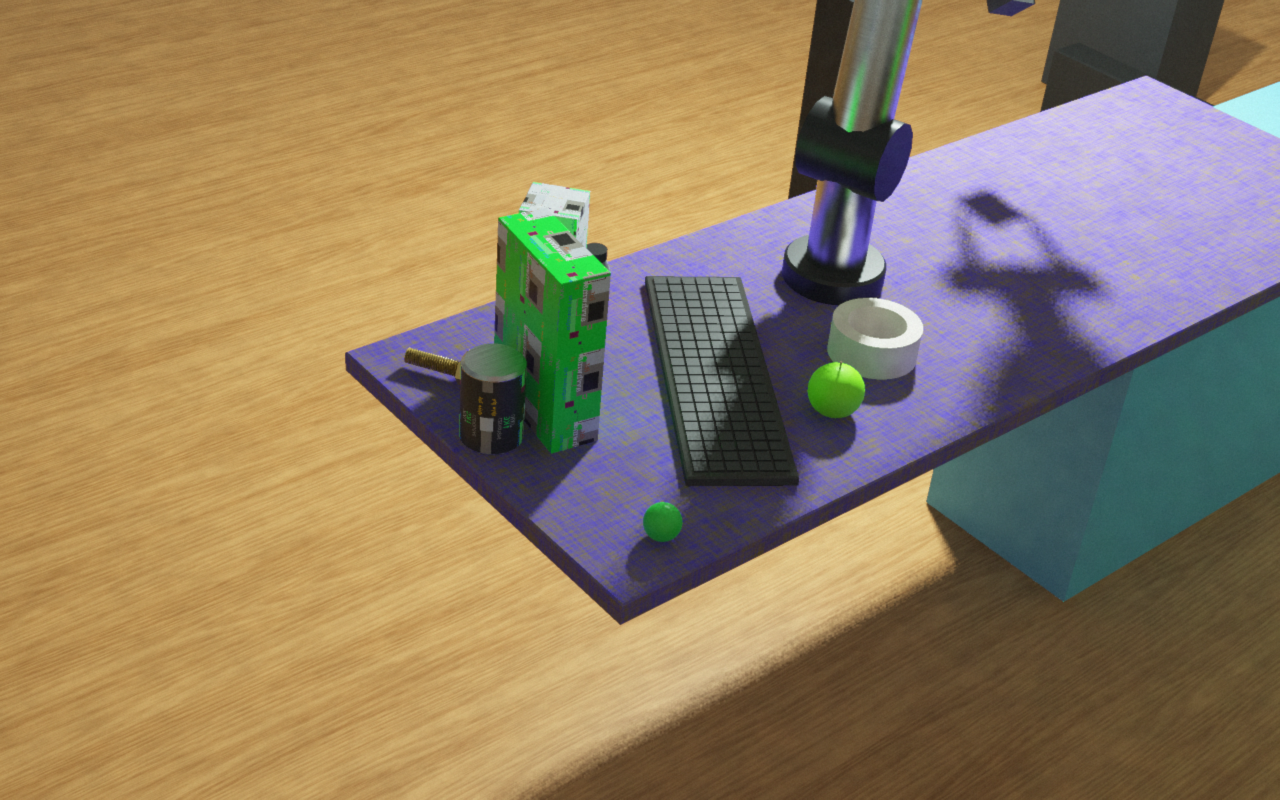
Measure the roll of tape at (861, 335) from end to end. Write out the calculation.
Real size ≈ 11.2 cm
Edges: (830, 329), (918, 347)
Size in the image = √((918 - 830)² + (347 - 329)²) = 90 px
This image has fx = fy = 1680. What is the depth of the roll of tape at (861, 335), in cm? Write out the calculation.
Depth = focal length · real size / size in the image = 1680 · 11.2 / 90 = 209.1 cm
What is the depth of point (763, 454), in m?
1.93
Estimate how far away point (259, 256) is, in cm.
360.7
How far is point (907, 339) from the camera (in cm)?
209.5
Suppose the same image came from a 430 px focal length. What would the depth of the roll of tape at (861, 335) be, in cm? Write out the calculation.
Depth = focal length · real size / size in the image = 430 · 11.2 / 90 = 53.5 cm
